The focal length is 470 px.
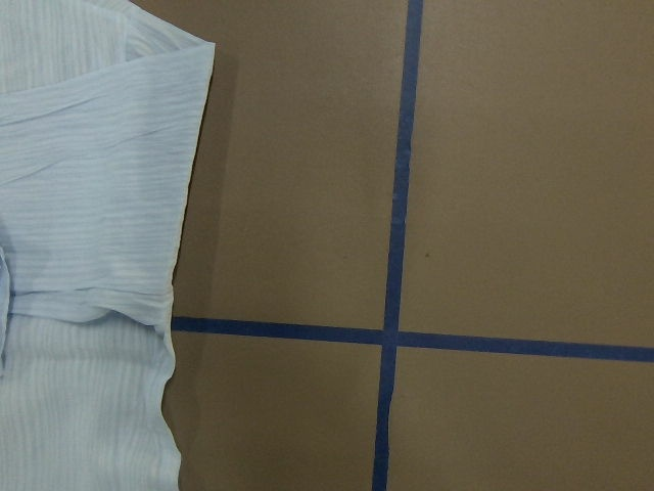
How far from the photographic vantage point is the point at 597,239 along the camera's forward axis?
314 mm

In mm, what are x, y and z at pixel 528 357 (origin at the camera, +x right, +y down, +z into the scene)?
(132, 75, 312)

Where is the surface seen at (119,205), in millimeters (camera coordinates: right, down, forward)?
(-136, -25, 306)

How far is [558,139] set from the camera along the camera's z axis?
314 mm

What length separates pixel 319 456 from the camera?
1.021 ft

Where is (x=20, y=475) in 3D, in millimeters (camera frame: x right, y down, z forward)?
(-203, 153, 310)

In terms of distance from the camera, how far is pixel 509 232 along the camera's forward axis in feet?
1.03

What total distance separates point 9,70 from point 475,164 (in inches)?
12.54

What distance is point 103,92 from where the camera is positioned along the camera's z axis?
0.31 meters

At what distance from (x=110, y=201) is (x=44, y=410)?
144 millimetres

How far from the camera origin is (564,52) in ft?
1.03

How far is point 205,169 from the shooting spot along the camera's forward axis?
1.031 ft

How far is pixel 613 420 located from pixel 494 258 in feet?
0.44

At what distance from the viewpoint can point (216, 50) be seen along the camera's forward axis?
1.036 feet

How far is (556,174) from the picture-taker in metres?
0.31

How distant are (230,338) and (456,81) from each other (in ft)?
0.74

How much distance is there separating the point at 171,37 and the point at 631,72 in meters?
0.31

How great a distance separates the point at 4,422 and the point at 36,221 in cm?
13.3
